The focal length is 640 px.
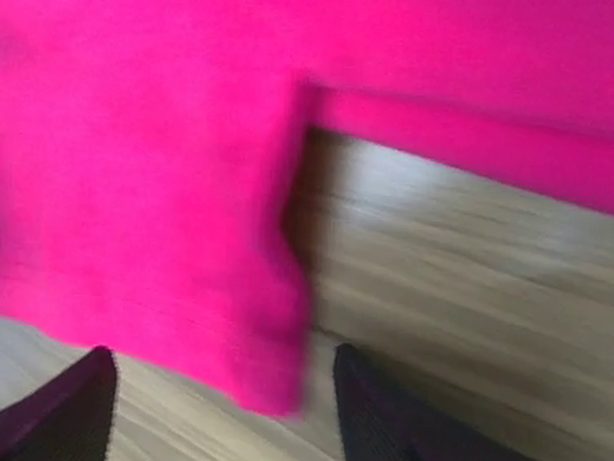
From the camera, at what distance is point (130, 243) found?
17.5 cm

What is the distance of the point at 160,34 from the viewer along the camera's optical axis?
14.6cm

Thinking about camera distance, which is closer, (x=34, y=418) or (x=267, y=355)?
(x=34, y=418)

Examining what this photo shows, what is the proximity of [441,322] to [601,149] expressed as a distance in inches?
1.80

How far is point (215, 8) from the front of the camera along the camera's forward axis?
13.5cm

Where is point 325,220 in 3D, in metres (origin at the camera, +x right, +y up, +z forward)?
(0.004, 0.002, 0.139)

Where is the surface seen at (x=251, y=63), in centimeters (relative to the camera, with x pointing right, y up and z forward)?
(-1.2, 3.4, 13.3)

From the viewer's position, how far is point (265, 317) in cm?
15.3

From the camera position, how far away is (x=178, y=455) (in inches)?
8.01

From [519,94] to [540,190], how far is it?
1.5 cm

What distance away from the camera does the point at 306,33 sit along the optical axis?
12.2 centimetres

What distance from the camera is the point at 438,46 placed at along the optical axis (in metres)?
0.107

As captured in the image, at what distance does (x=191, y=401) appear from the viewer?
7.47 inches

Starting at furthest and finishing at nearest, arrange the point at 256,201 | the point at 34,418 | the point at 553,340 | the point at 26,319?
1. the point at 26,319
2. the point at 256,201
3. the point at 553,340
4. the point at 34,418

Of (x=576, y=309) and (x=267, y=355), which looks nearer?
(x=576, y=309)

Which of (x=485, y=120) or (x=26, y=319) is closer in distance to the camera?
(x=485, y=120)

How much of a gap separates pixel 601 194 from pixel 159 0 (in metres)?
0.099

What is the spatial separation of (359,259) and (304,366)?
0.035 meters

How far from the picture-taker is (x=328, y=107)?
0.126 m

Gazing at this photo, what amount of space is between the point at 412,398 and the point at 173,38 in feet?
0.304

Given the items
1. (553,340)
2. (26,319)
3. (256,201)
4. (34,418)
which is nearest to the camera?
(34,418)

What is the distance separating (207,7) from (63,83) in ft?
0.191

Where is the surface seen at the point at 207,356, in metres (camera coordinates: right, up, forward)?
(-0.027, -0.034, 0.169)
